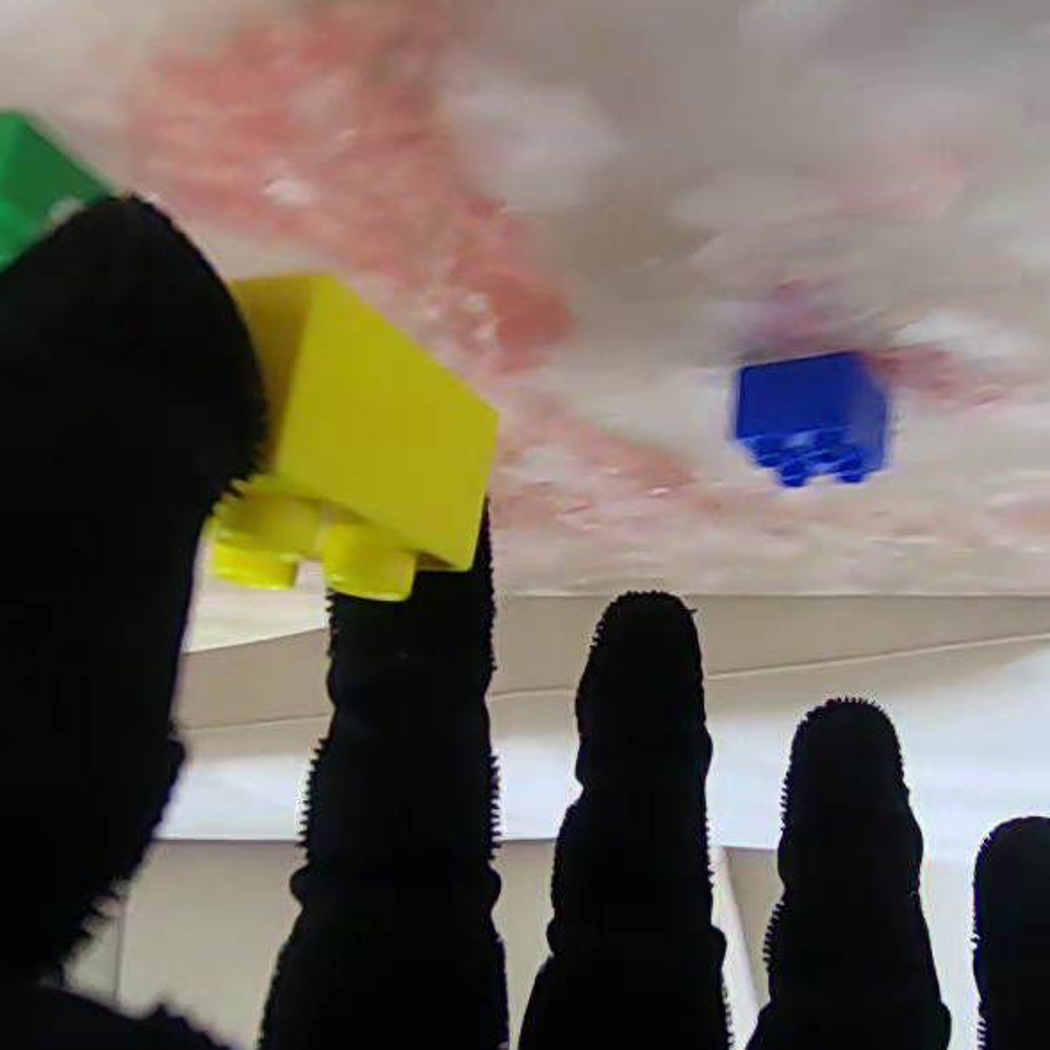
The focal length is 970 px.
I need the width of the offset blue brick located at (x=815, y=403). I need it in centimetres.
approximately 4.1 cm
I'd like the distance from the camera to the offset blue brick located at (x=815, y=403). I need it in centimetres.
approximately 23.7 cm
